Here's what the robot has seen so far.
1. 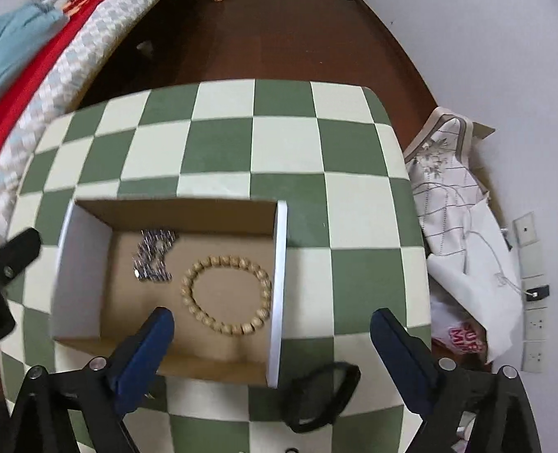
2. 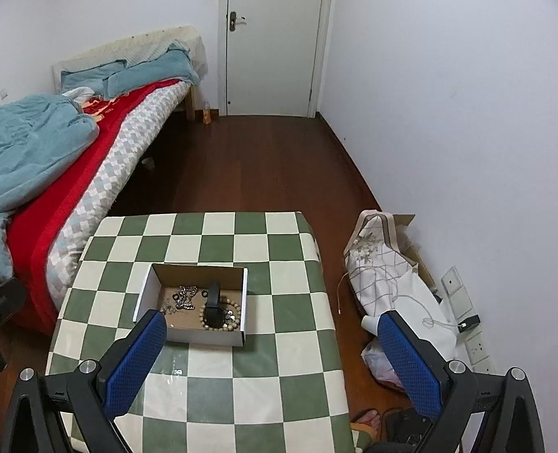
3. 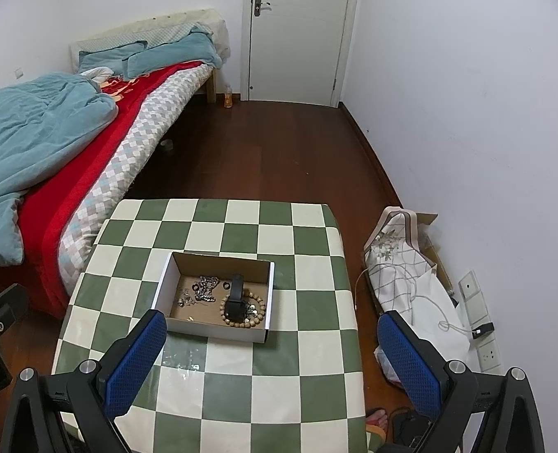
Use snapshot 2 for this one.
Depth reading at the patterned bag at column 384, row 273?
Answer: 33.3 inches
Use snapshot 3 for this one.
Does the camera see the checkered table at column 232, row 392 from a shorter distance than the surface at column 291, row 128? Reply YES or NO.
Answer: YES
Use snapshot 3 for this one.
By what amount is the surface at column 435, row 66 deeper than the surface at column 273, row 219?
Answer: 9.5 inches
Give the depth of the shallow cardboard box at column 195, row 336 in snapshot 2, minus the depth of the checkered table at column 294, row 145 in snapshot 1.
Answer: 3.8 inches
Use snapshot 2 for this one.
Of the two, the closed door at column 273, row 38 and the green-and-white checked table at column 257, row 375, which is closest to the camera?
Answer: the green-and-white checked table
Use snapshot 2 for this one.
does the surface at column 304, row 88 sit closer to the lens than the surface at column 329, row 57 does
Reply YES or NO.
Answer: NO
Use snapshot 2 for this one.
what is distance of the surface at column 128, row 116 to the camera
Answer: 41.6 inches
